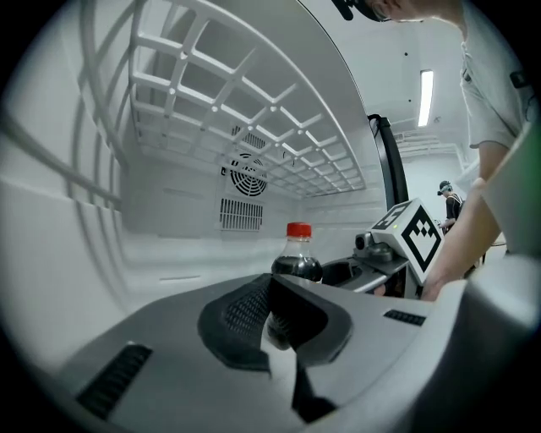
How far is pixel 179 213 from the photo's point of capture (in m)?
0.158

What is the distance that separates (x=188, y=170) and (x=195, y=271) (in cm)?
15.4

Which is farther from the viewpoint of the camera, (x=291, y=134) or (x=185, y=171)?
(x=185, y=171)

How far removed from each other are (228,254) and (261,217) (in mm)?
97

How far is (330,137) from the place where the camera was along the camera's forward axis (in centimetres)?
28.4

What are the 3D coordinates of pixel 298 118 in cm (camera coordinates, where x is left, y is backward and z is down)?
(-6.5, -24.7, -22.2)

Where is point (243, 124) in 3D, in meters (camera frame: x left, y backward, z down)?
(0.025, -0.101, -0.084)

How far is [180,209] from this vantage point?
15.9 cm

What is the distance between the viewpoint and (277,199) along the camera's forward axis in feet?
0.955

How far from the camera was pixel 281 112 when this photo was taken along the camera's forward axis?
0.087 m

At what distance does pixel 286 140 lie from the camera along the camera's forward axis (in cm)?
12.4

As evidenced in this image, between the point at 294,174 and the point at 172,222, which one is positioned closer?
the point at 172,222

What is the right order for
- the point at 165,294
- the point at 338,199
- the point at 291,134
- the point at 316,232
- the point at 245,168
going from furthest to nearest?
the point at 316,232 → the point at 338,199 → the point at 245,168 → the point at 165,294 → the point at 291,134

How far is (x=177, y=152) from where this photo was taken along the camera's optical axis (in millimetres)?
144

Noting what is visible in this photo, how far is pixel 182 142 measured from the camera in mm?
152

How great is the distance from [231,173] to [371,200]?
285 mm

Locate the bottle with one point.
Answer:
(296,258)

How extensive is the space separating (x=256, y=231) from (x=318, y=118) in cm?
20.8
